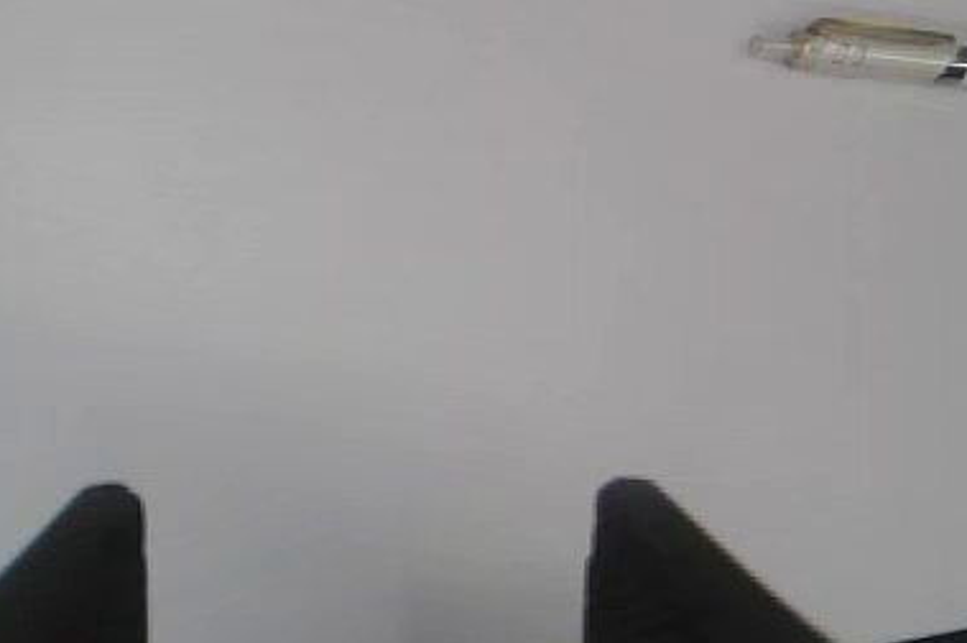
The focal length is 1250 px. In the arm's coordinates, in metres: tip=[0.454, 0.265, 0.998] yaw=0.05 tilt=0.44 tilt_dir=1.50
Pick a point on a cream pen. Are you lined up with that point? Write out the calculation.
Cream pen: pixel (955, 67)
Going straight down, the gripper lands at: (307, 413)
Offset right in the picture ≈ 0.184 m
Offset up in the picture ≈ 0.101 m
Picture right, in the arm's axes = (cos(yaw), sin(yaw)) = (cos(0.05), sin(0.05)) = (0.999, 0.050)
Picture up, in the arm's axes = (-sin(yaw), cos(yaw)) = (-0.050, 0.999)
Move = offset right × picture right + offset up × picture up = 0.184 × (0.999, 0.050) + 0.101 × (-0.050, 0.999) = (0.179, 0.110) m
Goal = tip + move = (0.454, 0.265) + (0.179, 0.110) = (0.633, 0.375) m
Length of the move = √(0.179² + 0.110²) = 0.210 m
Lined up (within 0.02 m)? 0.210 ≥ 0.02, so no
